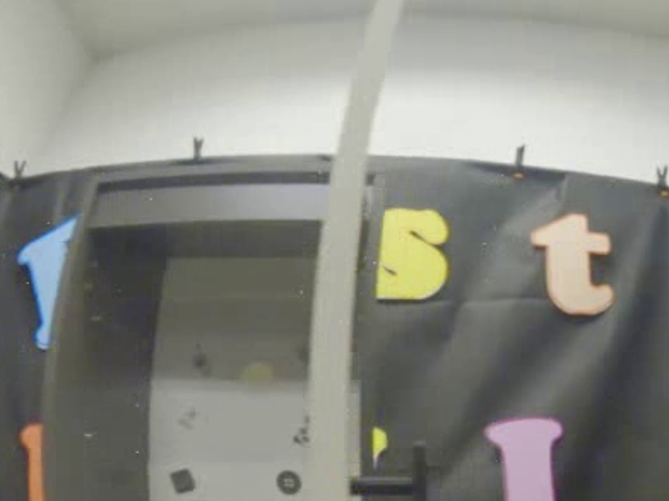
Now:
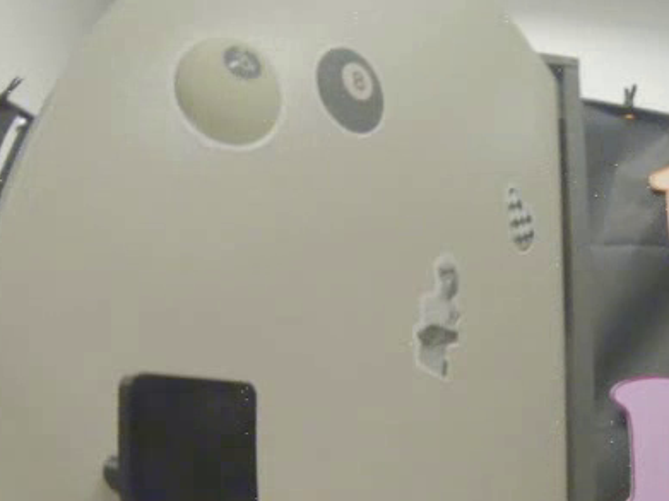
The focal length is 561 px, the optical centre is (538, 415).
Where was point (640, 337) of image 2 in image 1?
[517, 382]
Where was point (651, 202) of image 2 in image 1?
[531, 257]
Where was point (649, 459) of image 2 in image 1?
[522, 490]
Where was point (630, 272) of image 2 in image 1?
[509, 324]
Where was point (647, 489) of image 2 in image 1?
out of view
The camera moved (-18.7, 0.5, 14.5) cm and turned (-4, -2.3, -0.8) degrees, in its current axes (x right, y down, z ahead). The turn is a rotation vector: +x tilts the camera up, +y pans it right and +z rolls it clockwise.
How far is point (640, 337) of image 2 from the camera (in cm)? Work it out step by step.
Same point in image 1: (517, 382)
Lens distortion: too large to triangulate
Depth ≈ 102.8 cm
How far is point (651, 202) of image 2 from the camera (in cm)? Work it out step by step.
Same point in image 1: (531, 257)
Lens distortion: too large to triangulate
Depth ≈ 104.7 cm
